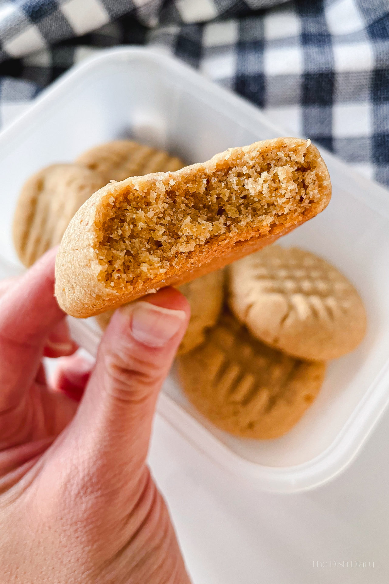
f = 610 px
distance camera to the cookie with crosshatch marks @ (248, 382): 24 centimetres.
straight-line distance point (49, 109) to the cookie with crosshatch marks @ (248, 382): 14 centimetres.
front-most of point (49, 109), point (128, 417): Point (128, 417).
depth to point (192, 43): 30 centimetres.
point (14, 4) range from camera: 28 centimetres.
